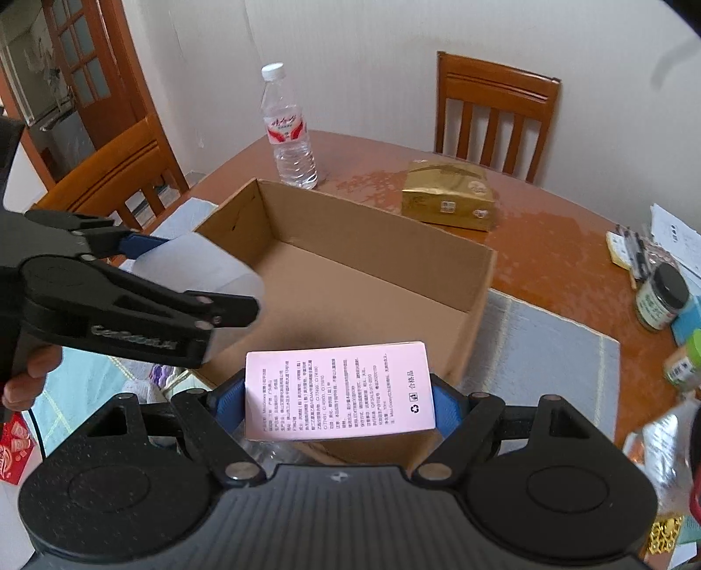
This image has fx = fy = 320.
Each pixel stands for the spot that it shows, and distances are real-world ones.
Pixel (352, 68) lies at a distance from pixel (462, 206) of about 89.1 cm.
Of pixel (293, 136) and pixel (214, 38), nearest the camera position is pixel (293, 136).
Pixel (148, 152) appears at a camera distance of 62.8 cm.
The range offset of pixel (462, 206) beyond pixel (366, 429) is 29.5 cm.
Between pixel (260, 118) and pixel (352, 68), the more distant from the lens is pixel (260, 118).
